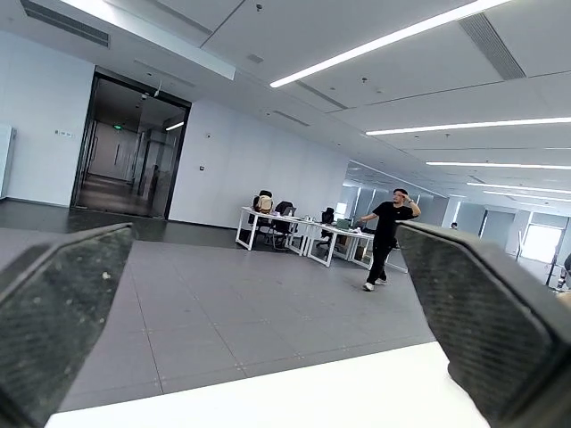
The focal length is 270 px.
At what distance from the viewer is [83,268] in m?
0.072

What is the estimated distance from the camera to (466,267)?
62mm

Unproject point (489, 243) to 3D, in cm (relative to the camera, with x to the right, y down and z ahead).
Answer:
(4.9, 0.5, 6.4)

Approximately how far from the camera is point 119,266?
88 mm

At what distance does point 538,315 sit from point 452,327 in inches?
0.84

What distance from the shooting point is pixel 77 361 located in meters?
0.068

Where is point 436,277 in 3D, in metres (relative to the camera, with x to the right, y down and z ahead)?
(0.042, 0.015, 0.072)

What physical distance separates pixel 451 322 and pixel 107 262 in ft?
0.316

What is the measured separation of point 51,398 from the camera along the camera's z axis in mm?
58

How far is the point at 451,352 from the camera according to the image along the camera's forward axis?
6.7 centimetres

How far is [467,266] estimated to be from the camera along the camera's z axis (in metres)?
0.061

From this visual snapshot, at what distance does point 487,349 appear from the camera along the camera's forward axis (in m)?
0.057

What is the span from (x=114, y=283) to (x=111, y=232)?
16 millimetres

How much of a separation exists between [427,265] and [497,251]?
0.058 ft

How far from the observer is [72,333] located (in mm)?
66

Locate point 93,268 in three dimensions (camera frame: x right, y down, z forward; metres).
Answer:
(-0.052, 0.013, 0.076)

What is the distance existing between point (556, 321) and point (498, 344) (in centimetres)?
1.1

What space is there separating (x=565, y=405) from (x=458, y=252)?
0.104 feet
